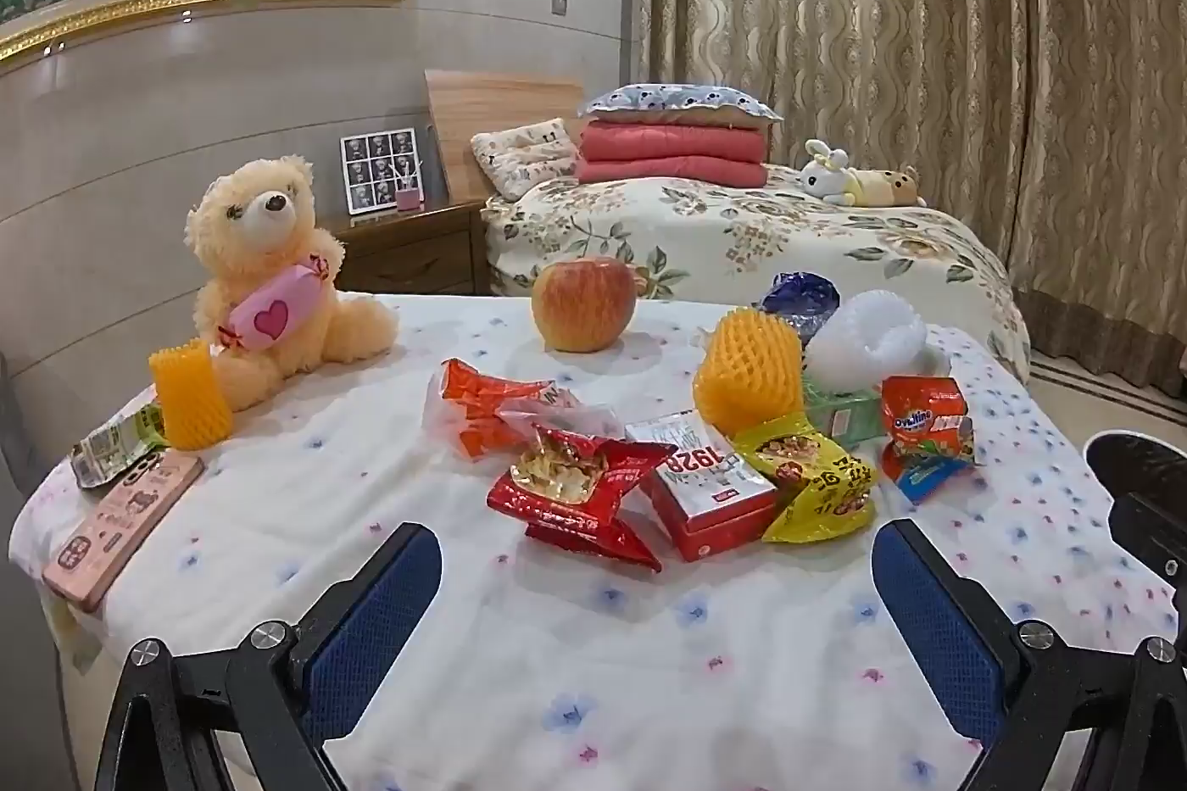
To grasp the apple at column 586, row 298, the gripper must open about 9 centimeters.
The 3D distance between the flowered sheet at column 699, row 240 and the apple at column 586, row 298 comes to 80 centimeters.
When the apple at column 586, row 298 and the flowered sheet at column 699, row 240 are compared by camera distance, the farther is the flowered sheet.
